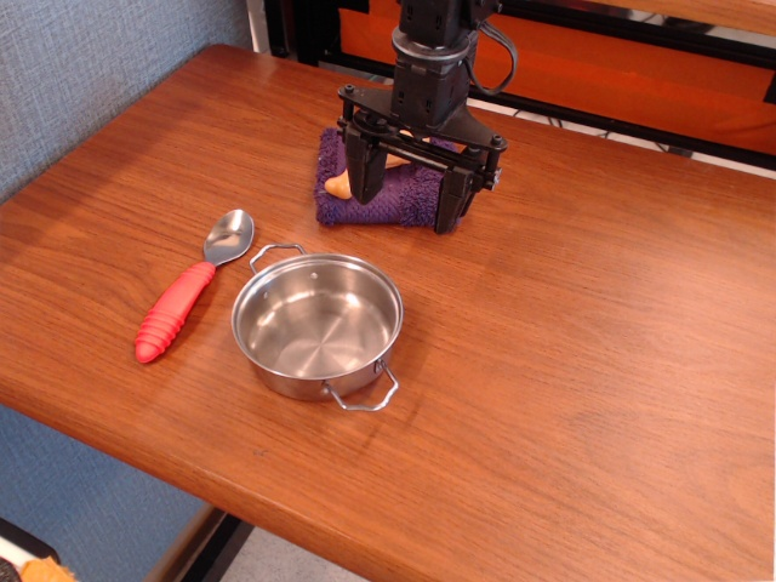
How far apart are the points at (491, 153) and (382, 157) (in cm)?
8.0
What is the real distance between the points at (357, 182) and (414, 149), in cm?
4.4
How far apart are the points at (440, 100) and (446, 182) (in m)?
0.046
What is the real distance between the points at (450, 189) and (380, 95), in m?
0.068
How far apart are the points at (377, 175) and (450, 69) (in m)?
0.095
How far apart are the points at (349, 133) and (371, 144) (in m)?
0.014
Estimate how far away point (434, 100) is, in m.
0.384
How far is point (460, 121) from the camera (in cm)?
40.6
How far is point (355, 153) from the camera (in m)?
0.427
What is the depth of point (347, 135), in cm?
42.3
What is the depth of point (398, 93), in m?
0.392
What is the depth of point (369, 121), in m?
0.421
